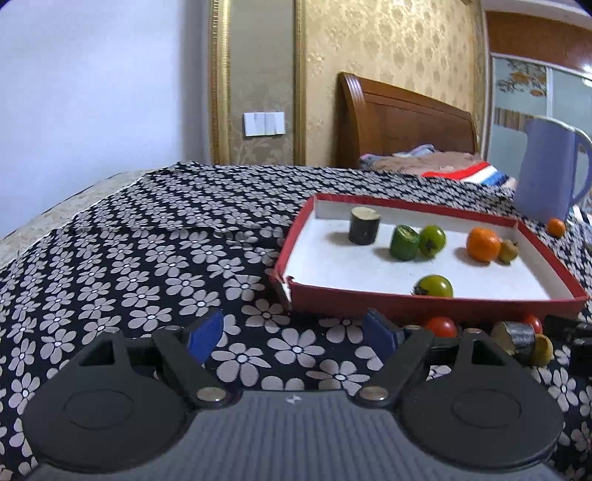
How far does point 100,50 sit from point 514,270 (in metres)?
1.164

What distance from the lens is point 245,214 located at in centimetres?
38.9

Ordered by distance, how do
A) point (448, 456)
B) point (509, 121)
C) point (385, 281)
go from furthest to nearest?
point (509, 121)
point (385, 281)
point (448, 456)

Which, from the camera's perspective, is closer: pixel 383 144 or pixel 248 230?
pixel 248 230

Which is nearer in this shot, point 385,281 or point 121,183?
point 385,281

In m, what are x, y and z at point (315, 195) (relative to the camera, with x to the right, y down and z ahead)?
(0.028, -0.065, 0.350)

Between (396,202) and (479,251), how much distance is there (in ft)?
0.417

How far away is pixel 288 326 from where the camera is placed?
0.203 meters

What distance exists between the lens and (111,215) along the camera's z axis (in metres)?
0.392

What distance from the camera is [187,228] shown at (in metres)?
0.336

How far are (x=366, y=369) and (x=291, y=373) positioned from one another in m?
0.049

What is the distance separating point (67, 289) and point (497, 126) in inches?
155.41

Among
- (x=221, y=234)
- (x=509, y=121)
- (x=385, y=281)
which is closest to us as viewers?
(x=385, y=281)

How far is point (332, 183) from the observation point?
532 mm

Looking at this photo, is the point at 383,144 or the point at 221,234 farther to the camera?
the point at 383,144

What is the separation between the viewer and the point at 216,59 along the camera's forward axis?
75.8 centimetres

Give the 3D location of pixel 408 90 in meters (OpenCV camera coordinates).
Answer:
(0.734, -0.998, 1.457)

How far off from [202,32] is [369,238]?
0.968 m

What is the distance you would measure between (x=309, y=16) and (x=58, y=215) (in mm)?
1214

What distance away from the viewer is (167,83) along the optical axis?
782mm

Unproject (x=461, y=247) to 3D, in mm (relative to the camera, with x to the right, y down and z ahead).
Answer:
(209, 2, 299)

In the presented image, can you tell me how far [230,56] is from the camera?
2.609ft

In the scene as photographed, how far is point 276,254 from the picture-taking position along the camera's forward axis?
0.285m
